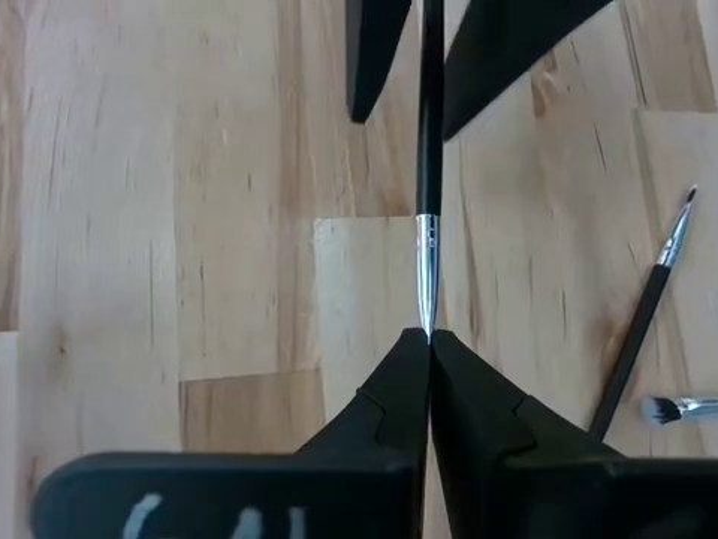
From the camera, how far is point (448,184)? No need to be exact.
Approx. 7 inches.
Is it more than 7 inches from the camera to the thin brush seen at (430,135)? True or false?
False.
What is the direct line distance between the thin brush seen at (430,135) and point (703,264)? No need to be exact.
Approx. 6 inches.
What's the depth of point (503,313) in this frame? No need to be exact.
Approx. 7 inches.
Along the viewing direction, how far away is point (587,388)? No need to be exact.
Approx. 7 inches.
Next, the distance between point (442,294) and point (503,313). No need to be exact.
Approx. 1 inch.
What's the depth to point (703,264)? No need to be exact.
Approx. 7 inches.
